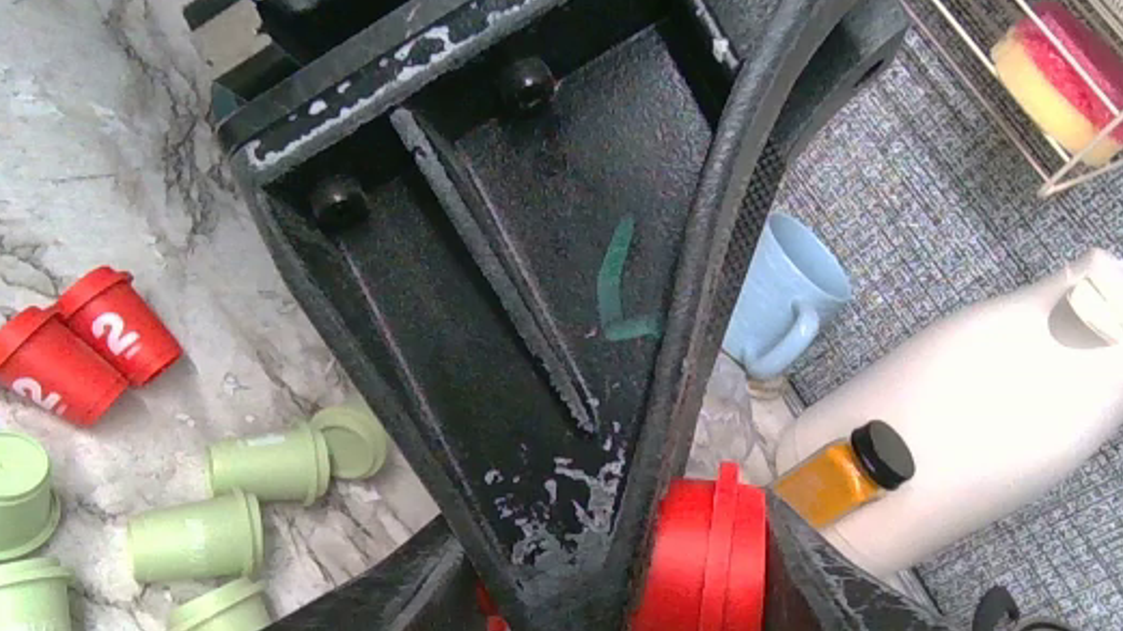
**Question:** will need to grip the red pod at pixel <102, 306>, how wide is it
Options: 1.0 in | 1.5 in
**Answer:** 1.0 in

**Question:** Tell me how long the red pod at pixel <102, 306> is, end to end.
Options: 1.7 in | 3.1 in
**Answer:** 1.7 in

